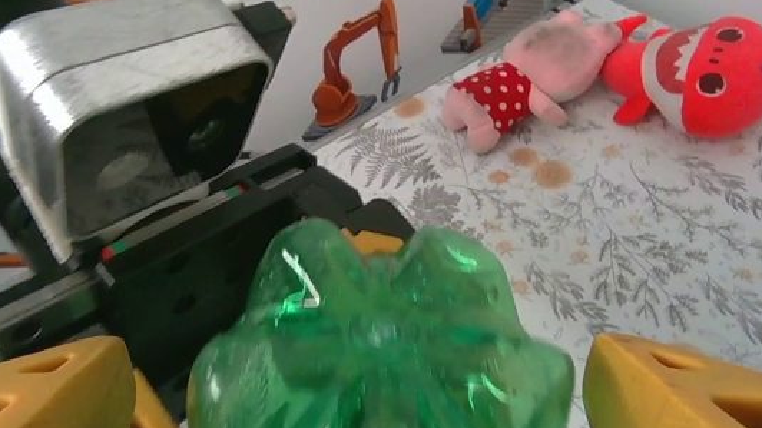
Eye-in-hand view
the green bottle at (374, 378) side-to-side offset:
Right by 0.2 cm
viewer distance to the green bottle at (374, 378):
8.2 cm
